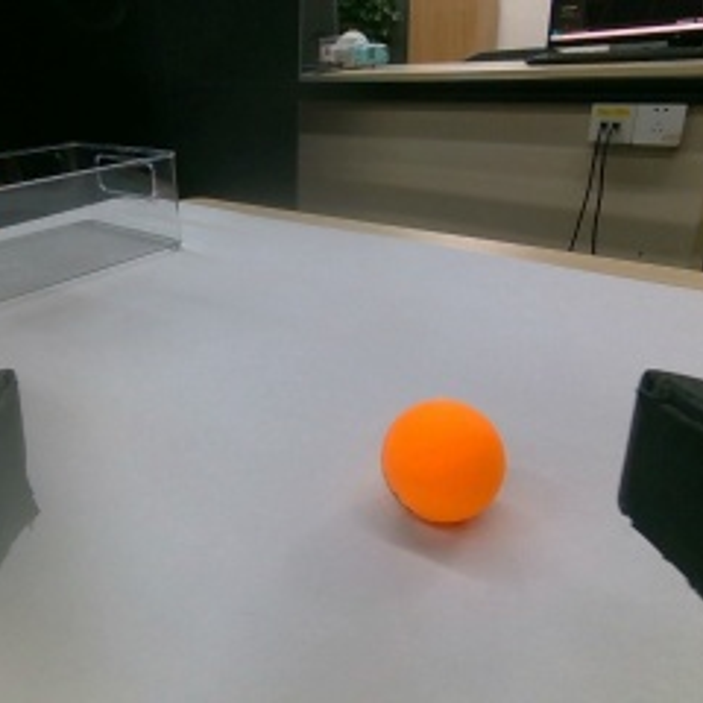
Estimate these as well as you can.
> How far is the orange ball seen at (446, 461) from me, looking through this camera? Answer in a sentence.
The range from the camera to the orange ball seen at (446, 461) is 19.5 cm.
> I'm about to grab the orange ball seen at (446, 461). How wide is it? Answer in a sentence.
The orange ball seen at (446, 461) has a width of 3.7 cm.
